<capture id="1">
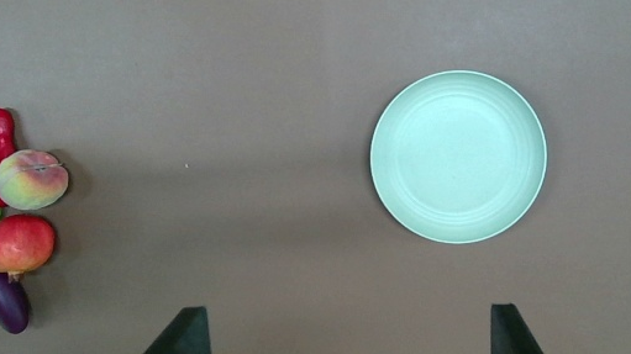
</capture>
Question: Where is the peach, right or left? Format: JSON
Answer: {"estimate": "left"}

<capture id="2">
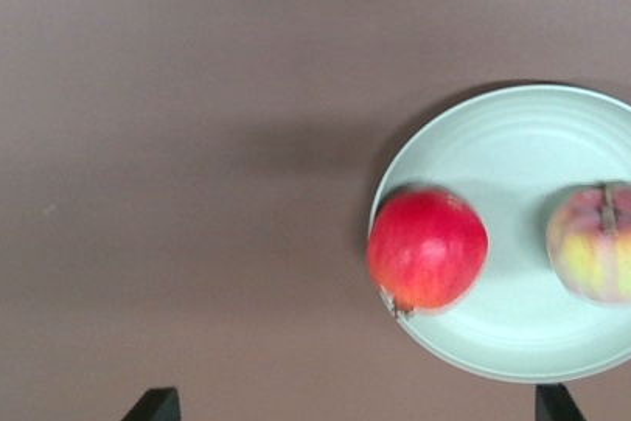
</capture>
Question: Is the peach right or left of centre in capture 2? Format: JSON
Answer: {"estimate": "right"}

